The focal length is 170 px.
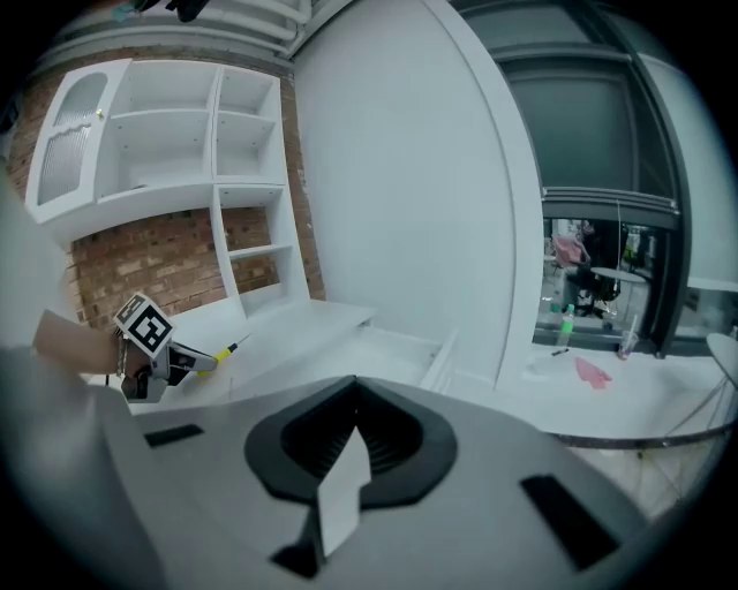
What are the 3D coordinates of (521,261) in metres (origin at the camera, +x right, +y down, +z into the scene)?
(0.498, -0.100, 0.444)

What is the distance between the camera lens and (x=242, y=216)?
2.370 ft

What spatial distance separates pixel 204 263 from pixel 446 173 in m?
1.055

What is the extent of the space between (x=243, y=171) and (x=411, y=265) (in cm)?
91.0

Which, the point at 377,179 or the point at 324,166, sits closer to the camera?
the point at 377,179

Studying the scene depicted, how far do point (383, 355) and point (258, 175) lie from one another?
3.200 ft

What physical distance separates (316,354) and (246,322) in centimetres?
34.1

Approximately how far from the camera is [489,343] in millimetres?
589

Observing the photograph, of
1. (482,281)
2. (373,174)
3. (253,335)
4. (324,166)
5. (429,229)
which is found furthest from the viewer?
(324,166)

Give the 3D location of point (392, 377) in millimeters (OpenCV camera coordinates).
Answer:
(66, 208, 399)

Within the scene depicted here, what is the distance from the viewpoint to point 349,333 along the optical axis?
0.496m

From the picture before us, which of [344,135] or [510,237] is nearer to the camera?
[510,237]

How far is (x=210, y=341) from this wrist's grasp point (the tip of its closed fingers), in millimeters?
592

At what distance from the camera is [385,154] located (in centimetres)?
62.3

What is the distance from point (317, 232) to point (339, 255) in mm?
235

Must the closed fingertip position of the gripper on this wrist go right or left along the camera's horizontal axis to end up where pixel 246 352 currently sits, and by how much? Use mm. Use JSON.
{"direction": "left", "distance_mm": 283}

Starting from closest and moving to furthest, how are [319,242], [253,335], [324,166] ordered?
[253,335]
[324,166]
[319,242]

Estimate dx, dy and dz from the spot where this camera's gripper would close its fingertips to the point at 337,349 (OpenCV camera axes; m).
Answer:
(-0.070, 0.103, 0.350)

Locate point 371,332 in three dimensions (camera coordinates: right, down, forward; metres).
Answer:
(0.018, 0.117, 0.500)

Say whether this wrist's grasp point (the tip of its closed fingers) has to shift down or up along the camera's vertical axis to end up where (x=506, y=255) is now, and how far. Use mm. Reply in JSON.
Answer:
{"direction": "up", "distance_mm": 177}

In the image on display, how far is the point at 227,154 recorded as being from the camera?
558mm

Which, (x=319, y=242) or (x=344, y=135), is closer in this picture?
(x=344, y=135)

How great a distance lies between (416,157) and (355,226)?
0.419 metres

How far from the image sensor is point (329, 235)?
97.7 cm

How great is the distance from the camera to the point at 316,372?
15.57 inches

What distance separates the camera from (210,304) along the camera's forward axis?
59.8 cm

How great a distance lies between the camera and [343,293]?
3.423ft
